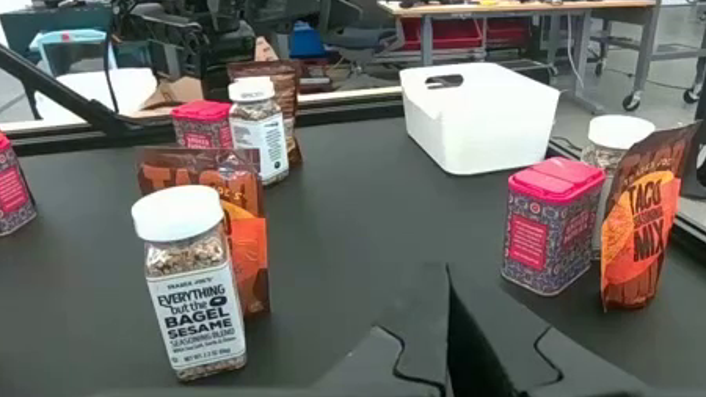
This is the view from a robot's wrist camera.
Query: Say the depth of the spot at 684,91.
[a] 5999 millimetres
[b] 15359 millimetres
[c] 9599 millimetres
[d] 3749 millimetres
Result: [d]
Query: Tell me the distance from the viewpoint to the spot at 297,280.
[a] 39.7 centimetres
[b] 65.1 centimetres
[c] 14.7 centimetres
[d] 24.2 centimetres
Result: [a]
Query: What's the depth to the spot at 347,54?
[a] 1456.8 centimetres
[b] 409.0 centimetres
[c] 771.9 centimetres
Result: [b]
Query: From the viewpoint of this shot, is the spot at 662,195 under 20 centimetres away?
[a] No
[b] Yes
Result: [a]
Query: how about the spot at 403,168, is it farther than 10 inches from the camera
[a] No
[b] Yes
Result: [b]
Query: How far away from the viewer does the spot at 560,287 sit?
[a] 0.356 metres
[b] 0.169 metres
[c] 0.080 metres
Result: [a]
